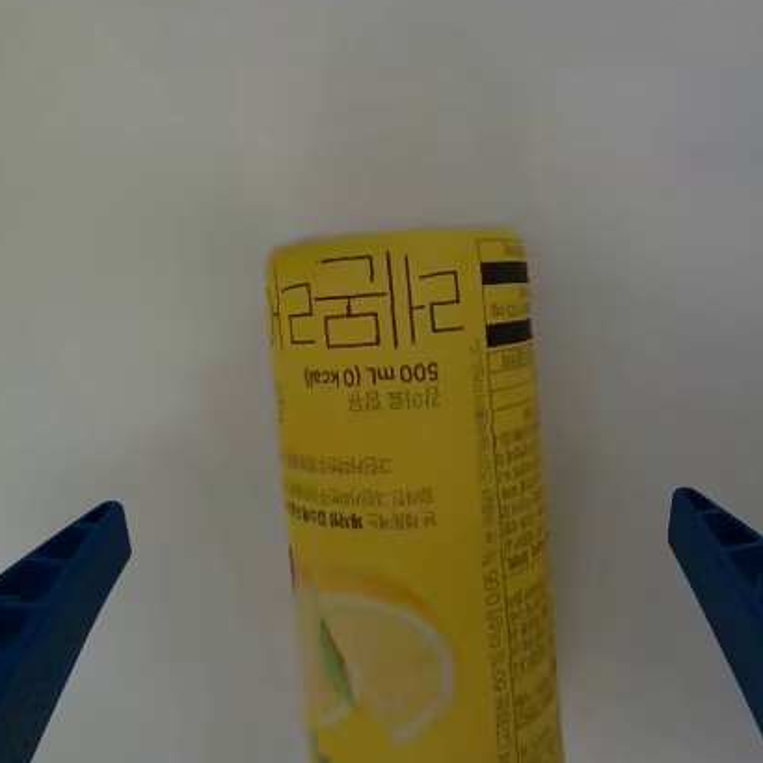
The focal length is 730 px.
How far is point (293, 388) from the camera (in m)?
0.158
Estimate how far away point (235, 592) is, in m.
0.225
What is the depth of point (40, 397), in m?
0.239
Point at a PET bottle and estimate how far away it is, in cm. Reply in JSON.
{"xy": [425, 566], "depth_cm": 15.0}
